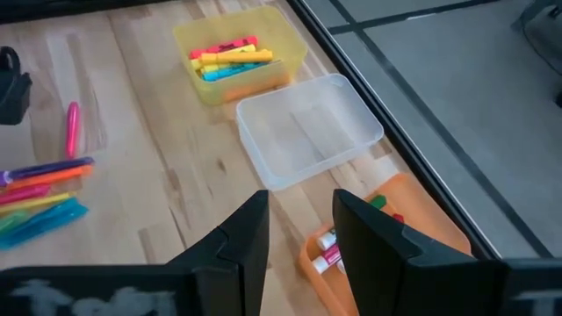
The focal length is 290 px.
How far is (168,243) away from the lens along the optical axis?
1.143ft

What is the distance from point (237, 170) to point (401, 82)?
5.716ft

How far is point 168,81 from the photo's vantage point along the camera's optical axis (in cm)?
46.3

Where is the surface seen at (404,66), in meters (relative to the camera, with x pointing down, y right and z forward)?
(-0.609, 0.845, 1.935)

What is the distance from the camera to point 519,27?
2.444 metres

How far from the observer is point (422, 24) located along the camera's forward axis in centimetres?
222.1

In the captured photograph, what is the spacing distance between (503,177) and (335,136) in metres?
1.660

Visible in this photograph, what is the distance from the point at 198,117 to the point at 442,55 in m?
2.190

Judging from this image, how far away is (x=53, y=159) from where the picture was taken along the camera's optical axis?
0.371 meters

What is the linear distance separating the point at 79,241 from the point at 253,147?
23.4 cm

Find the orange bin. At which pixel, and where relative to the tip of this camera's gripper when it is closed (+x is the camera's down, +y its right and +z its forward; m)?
(426, 210), offset (0.055, 0.189, 0.280)

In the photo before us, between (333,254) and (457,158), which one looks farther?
(457,158)

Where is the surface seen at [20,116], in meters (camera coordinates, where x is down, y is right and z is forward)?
(-0.040, -0.258, 0.283)

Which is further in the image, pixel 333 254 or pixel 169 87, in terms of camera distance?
pixel 169 87

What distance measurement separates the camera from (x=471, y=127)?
176.7 cm

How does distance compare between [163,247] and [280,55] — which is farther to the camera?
[280,55]

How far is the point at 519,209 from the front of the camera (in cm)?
153.4

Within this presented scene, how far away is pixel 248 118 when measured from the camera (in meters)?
0.455
